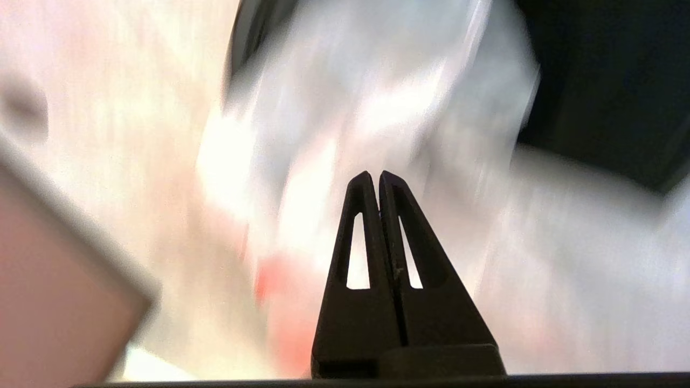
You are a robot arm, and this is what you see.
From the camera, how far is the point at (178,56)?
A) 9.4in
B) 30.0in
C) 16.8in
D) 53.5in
C
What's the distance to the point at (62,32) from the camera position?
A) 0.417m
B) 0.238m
A
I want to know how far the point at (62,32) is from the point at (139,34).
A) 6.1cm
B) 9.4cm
B
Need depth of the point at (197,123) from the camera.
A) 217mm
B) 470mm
B
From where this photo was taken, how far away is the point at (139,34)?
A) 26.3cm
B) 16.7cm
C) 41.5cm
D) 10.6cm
C
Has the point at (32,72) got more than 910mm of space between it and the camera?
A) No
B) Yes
A
